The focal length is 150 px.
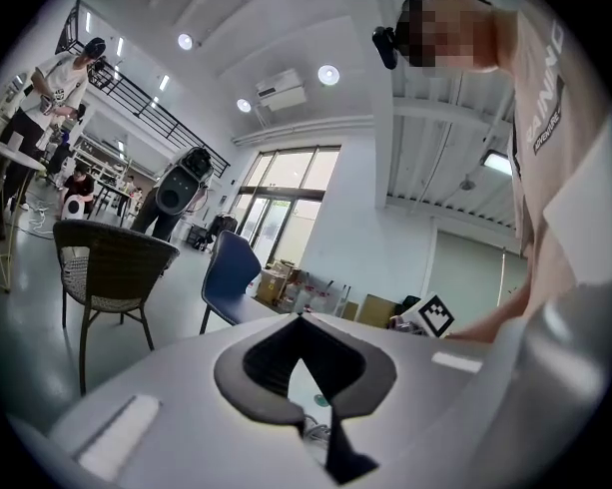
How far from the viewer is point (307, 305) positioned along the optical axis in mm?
2280

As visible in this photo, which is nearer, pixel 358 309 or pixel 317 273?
pixel 358 309

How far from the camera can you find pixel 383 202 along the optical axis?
258.0 cm

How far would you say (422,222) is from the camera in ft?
8.143

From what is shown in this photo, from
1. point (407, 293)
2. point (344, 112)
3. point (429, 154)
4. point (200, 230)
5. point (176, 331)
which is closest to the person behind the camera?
point (176, 331)

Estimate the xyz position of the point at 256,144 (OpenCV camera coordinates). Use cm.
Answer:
(-196.7, -400.3, 515.0)

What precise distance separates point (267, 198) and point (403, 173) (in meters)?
3.724

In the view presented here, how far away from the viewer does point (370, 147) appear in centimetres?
325.9

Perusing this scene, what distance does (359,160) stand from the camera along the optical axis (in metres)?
3.288

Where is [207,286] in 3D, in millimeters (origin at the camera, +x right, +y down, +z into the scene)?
(-538, 236, 720)

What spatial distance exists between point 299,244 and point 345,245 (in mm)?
1212

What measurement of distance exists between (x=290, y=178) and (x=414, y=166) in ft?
11.312

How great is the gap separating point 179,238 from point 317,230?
5211mm

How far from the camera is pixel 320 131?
3960 mm

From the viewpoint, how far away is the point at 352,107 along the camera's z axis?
342.5 centimetres

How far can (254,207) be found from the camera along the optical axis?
460.7cm

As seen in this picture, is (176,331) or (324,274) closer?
(176,331)

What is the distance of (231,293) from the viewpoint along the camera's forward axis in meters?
0.894

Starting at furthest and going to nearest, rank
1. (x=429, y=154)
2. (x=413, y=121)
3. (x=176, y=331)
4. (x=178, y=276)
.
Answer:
(x=178, y=276) > (x=429, y=154) > (x=413, y=121) > (x=176, y=331)

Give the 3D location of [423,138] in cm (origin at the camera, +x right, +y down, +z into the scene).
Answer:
(141.6, -125.5, 130.6)

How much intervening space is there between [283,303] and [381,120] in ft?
9.377

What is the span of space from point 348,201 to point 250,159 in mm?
4218

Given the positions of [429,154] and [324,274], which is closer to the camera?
[429,154]
